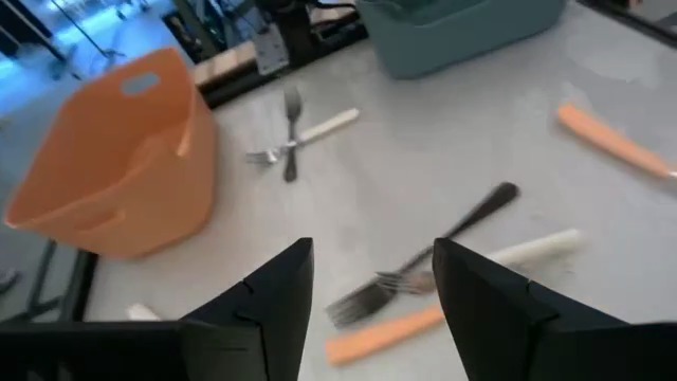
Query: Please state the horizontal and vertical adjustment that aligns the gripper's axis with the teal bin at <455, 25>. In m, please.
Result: right: 0.124 m, up: 0.105 m
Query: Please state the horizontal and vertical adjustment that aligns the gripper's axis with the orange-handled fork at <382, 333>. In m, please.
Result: right: 0.023 m, down: 0.145 m
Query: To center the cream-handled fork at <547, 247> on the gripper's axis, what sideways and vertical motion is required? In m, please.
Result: right: 0.162 m, down: 0.084 m
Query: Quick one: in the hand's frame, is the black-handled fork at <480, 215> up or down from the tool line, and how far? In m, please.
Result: down: 0.074 m
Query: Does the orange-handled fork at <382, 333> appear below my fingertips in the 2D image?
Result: yes
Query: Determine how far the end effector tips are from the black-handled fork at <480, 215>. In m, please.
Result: approximately 0.246 m
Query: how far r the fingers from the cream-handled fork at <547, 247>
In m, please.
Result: approximately 0.240 m
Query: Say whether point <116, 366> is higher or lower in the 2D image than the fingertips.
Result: lower
